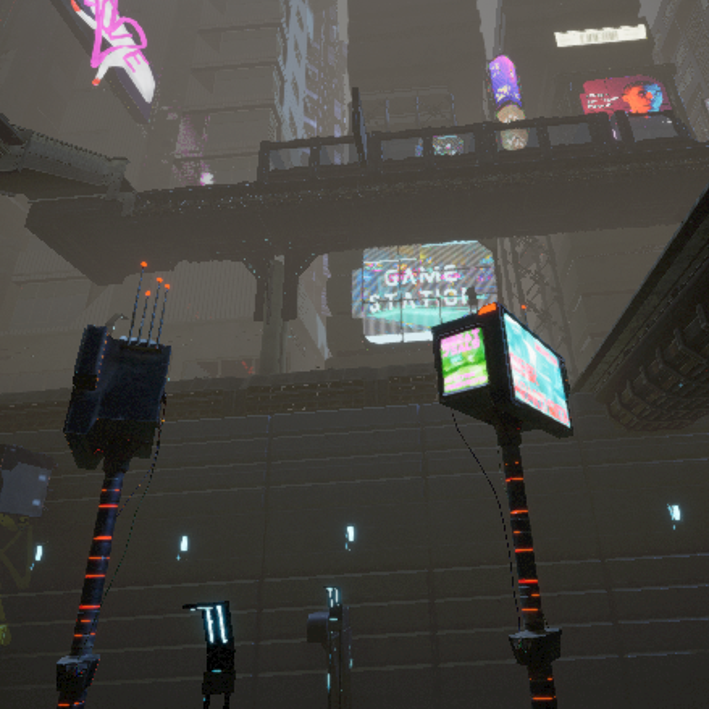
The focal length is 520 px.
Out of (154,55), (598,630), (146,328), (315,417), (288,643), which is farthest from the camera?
(154,55)

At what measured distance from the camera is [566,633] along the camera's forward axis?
16.7m

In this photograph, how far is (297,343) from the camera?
44414 mm

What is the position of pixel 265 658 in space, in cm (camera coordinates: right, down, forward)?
(-280, 1006, 1822)

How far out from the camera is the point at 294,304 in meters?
27.8

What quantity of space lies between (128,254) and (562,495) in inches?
1040

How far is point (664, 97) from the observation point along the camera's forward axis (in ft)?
116

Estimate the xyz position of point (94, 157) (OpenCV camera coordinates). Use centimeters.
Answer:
(-1219, -947, 2590)

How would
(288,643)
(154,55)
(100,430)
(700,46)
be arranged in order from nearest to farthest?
(100,430)
(288,643)
(700,46)
(154,55)

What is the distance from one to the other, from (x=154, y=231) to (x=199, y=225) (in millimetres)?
2584

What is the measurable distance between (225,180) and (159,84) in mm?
14747

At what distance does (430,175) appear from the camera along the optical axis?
2540cm

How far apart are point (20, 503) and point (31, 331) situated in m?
28.2

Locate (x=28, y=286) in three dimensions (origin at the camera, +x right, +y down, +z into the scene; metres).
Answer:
(-26.87, -5.83, 46.68)

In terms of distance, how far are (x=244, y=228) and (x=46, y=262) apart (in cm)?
2677

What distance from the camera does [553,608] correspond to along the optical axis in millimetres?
17076

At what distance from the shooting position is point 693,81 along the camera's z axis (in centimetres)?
4738

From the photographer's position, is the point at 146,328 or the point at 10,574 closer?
the point at 10,574

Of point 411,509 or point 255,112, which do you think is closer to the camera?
point 411,509

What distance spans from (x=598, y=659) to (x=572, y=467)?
6.08m

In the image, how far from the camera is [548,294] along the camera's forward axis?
41782 millimetres

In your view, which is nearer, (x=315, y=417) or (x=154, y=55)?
(x=315, y=417)

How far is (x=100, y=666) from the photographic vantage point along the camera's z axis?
1913 centimetres
